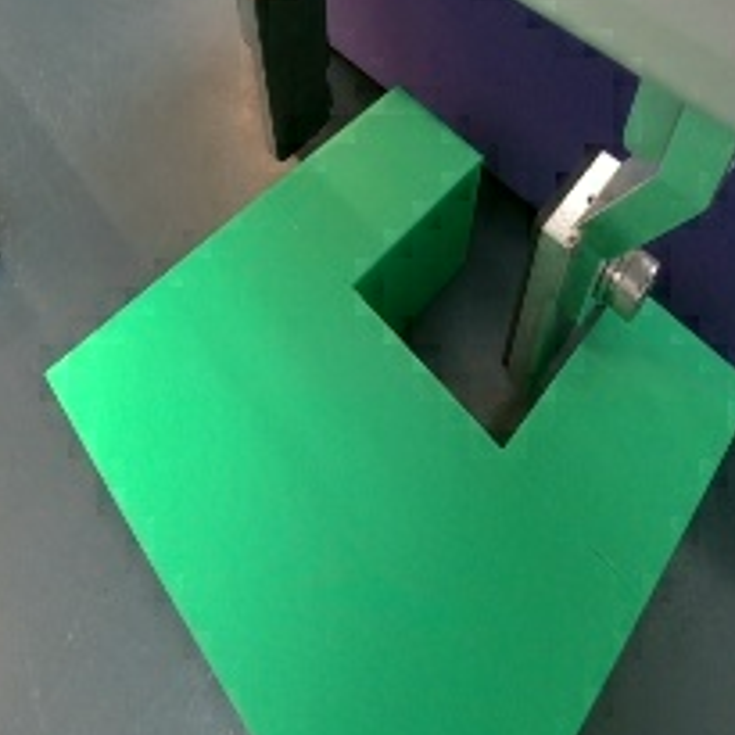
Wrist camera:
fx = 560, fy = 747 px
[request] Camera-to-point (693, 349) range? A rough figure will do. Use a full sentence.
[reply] Looking through the camera, point (693, 349) is about 11 cm away.
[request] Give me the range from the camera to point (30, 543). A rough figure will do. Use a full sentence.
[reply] The distance between the lens and point (30, 543) is 13 cm.
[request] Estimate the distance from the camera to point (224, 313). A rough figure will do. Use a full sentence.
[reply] Measured from the camera, point (224, 313) is 12 cm away.
